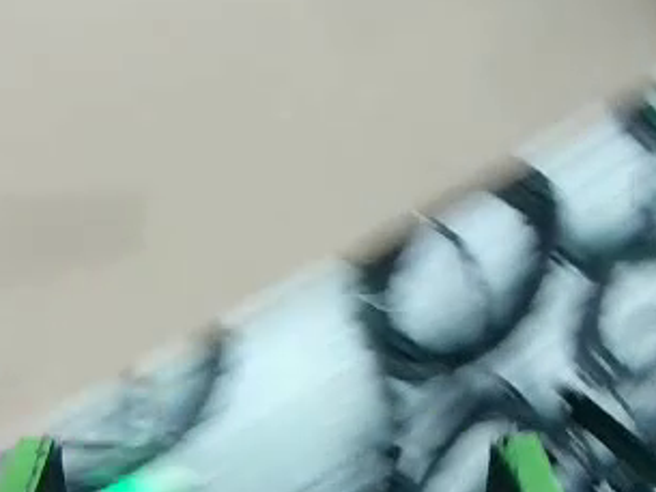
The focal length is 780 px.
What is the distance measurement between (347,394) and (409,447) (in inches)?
3.41

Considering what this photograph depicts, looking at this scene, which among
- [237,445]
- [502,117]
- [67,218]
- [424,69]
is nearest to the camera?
[67,218]

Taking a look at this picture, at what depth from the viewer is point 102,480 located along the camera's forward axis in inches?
19.59

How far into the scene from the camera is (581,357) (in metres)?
0.718

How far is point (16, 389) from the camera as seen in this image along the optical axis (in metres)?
0.298

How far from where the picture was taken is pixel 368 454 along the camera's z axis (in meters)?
0.617

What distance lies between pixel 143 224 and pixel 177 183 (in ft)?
0.068

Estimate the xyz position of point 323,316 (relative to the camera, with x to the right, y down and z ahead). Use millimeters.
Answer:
(-3, 50, 547)

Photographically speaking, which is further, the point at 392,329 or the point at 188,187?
the point at 392,329

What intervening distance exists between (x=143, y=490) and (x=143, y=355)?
0.248m

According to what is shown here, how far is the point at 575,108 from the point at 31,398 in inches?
11.35

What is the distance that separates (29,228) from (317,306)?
0.290 m

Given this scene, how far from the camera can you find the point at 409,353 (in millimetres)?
589

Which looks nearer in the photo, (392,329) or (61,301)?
(61,301)

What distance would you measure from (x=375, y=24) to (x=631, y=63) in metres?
0.159

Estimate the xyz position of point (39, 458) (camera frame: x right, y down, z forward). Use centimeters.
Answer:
(-4.9, 3.7, 12.4)

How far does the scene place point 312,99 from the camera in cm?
30.3

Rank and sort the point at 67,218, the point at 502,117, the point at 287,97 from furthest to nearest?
1. the point at 502,117
2. the point at 287,97
3. the point at 67,218

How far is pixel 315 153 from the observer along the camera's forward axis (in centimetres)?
31.5

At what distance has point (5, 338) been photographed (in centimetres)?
28.6

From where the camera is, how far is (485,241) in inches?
23.15

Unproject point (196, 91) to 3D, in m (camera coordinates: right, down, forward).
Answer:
(-0.048, -0.057, 0.280)

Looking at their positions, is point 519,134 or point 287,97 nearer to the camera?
point 287,97
